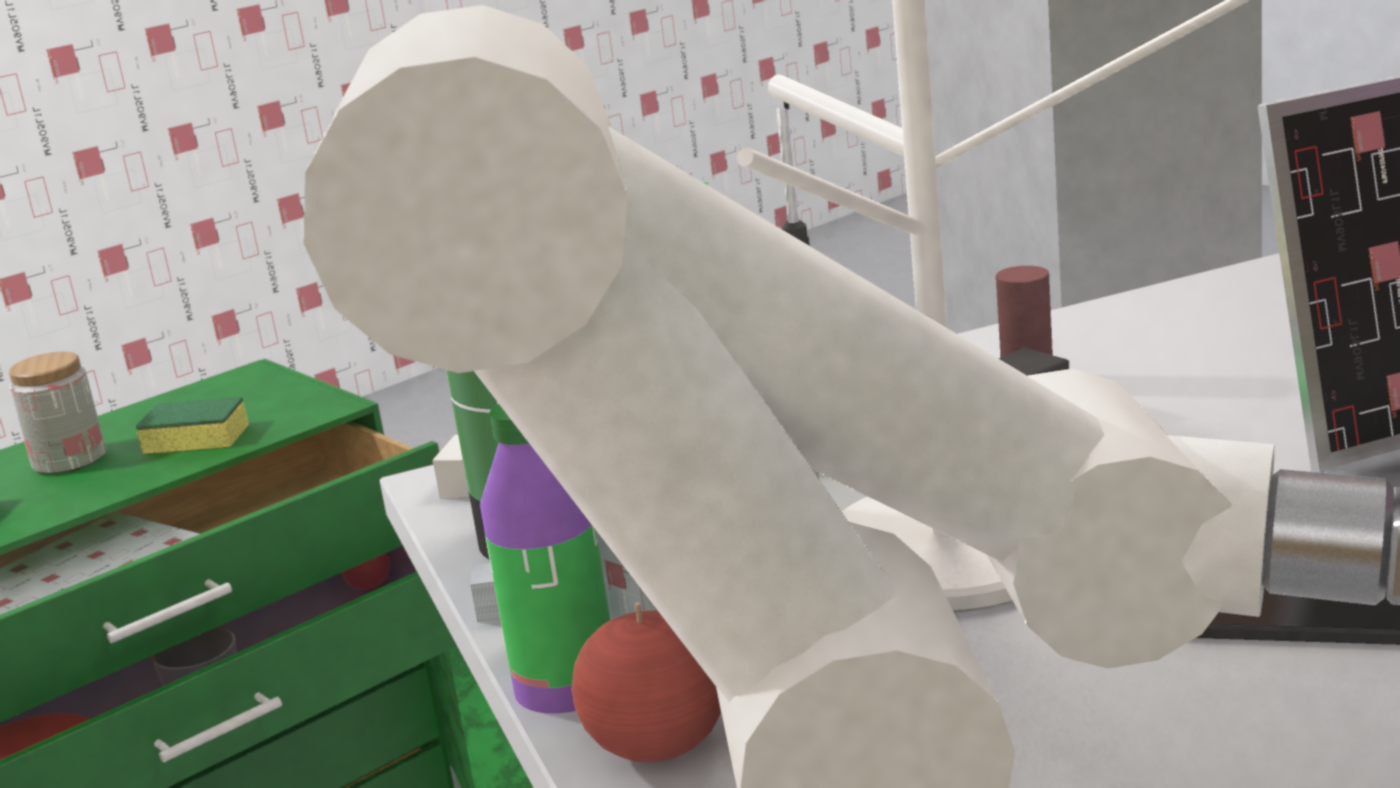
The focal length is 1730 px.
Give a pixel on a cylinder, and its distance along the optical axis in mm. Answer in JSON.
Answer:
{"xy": [1024, 309], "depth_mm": 1164}

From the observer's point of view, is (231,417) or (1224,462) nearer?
(1224,462)

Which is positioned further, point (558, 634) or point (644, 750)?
point (558, 634)

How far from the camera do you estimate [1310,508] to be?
0.67 metres

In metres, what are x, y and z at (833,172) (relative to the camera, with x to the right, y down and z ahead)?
(0.373, -0.619, 4.842)

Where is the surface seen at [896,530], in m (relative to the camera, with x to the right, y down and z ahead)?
(0.112, 0.078, 0.984)

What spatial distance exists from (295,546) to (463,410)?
3.322 ft

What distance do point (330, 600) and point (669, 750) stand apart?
1.48 metres

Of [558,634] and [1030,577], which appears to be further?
[558,634]

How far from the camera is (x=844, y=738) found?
0.56 meters

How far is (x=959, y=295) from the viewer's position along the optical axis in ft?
8.97

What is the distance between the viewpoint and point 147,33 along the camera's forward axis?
3480mm

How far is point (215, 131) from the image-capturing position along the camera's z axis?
3617mm

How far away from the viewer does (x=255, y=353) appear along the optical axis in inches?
148.90

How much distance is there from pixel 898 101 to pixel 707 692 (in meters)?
4.31

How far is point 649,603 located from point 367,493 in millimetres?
1177

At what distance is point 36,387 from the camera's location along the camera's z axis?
2.03m

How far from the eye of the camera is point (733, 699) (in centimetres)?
58.4
